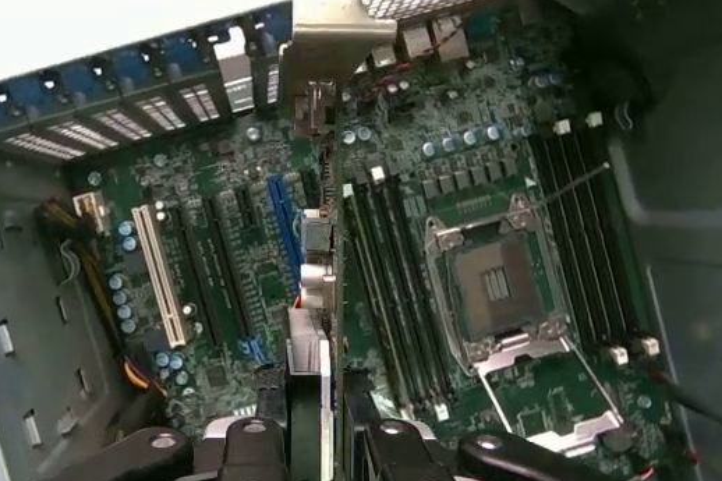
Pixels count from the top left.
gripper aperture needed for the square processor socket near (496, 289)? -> roughly 0.048 metres
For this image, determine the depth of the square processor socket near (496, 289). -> roughly 0.344 metres
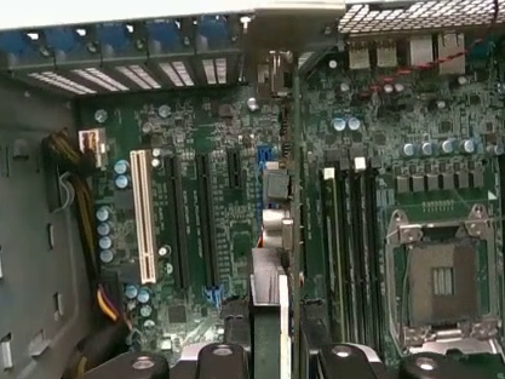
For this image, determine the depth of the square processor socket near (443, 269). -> roughly 0.328 metres
